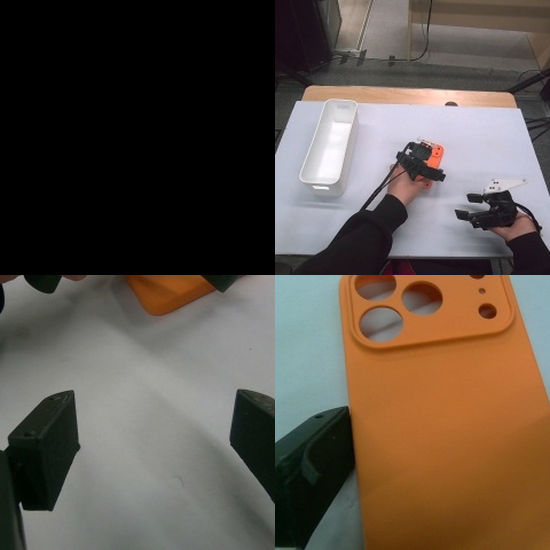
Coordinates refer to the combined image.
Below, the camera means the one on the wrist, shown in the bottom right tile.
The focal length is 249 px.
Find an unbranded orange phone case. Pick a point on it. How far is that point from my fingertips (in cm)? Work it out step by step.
Where the fingertips would meet: at (470, 426), depth ~ 11.2 cm
Unbranded orange phone case: at (457, 447), depth ~ 8.9 cm
Forward = object depth - fingertip depth = 8.9 - 11.2 = -2.3 cm
Right of the fingertips ~ -0.7 cm
Down from the fingertips ~ 0.6 cm
Total distance = sqrt(forward**2 + right**2 + down**2) = sqrt((-2.3)**2 + (-0.7)**2 + 0.6**2) = 2.5 cm
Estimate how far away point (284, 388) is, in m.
0.10
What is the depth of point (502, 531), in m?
0.08
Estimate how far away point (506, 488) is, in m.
0.09
